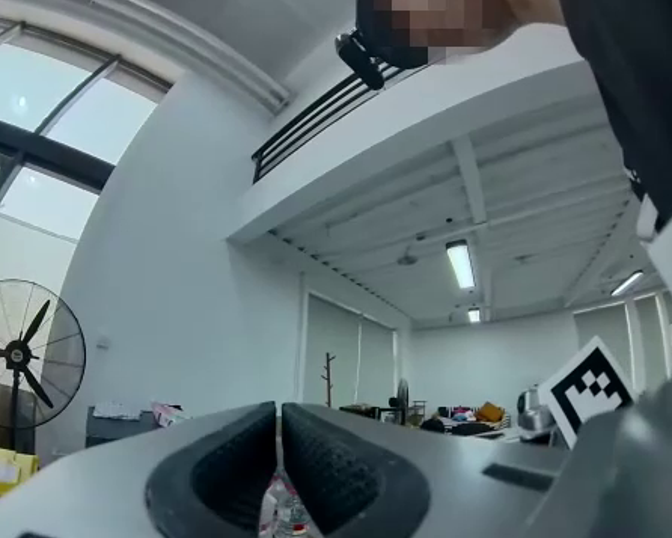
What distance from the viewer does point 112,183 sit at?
4.434ft

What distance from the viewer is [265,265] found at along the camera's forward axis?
106.39 inches

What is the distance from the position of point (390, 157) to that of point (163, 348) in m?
2.262

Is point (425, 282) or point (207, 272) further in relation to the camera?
point (425, 282)

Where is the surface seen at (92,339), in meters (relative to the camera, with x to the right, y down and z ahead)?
(-1.745, 0.508, 1.012)

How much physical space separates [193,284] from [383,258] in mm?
2604

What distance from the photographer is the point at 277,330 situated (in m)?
2.617

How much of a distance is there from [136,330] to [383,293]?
4.319 metres

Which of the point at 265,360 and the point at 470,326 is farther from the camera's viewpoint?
the point at 470,326

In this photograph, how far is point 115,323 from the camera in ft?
3.906

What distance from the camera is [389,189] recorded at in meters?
2.192

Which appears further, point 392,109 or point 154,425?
point 392,109

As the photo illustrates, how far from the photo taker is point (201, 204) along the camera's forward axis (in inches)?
83.28

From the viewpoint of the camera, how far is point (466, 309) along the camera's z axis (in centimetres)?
534.5

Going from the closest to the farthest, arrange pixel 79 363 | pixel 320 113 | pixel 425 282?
pixel 79 363
pixel 320 113
pixel 425 282

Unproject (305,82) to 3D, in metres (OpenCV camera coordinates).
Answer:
(-0.344, -3.064, 3.177)

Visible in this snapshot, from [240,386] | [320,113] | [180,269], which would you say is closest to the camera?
[180,269]

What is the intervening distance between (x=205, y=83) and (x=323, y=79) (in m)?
1.739

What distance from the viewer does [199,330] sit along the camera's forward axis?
70.67 inches

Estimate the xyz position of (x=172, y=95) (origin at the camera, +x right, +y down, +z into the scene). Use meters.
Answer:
(-1.911, -2.300, 2.035)

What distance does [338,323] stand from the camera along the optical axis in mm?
3842

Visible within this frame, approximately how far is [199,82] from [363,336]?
5.229 meters

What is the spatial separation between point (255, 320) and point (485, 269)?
3550mm
